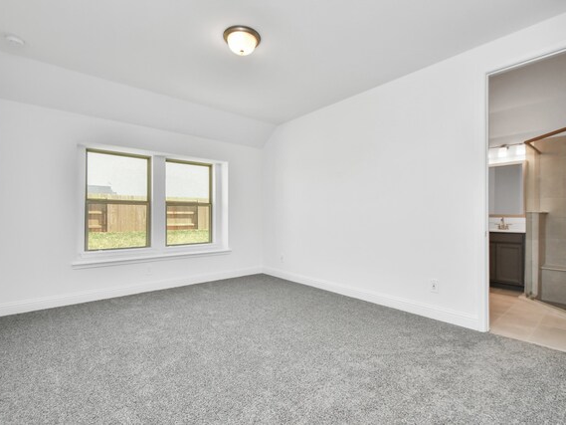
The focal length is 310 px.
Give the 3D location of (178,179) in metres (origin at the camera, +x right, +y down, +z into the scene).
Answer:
(-1.62, -0.51, 4.78)

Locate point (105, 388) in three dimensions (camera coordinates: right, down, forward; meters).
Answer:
(-1.07, 1.07, 1.88)

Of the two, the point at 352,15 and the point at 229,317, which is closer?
the point at 352,15

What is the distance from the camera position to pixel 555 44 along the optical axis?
2349 mm

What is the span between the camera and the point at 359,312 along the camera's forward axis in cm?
331

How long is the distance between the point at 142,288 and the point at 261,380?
2.85m

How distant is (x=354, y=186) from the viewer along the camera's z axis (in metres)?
3.88

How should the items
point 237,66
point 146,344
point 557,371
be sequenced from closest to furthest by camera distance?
point 557,371
point 146,344
point 237,66

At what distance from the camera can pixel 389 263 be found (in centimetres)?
349

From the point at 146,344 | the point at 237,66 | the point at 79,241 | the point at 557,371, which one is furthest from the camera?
the point at 79,241

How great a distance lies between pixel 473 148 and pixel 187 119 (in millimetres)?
3578

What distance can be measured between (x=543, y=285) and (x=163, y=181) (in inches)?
203

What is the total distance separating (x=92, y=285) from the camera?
381 centimetres

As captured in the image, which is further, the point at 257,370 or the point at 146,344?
the point at 146,344

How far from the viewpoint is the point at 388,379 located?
1951 mm

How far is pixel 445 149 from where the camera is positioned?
9.90 ft

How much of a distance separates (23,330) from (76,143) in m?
2.10

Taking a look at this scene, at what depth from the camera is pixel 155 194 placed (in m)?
4.44

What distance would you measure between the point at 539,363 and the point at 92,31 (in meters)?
4.28

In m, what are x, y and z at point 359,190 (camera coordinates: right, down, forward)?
(0.96, -0.28, 3.82)

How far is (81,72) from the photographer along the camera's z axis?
3265 mm

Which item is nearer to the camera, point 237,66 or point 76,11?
point 76,11

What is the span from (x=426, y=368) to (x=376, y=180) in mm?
2130
